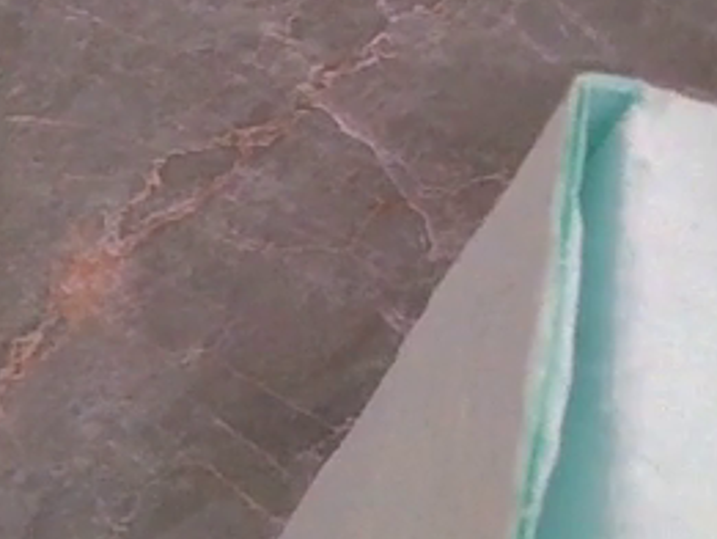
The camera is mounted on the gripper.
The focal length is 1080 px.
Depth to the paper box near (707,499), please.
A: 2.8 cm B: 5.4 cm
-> B
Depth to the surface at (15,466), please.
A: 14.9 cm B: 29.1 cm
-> A
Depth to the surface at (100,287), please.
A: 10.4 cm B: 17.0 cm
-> B
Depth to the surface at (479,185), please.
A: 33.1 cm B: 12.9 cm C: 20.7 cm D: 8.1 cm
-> C
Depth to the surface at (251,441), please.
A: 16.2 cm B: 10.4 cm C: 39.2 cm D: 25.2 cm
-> A
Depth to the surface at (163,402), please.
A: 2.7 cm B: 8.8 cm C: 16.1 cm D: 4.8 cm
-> C
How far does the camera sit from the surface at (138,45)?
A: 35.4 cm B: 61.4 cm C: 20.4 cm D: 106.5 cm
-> C
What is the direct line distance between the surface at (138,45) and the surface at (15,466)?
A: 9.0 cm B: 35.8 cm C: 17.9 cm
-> A
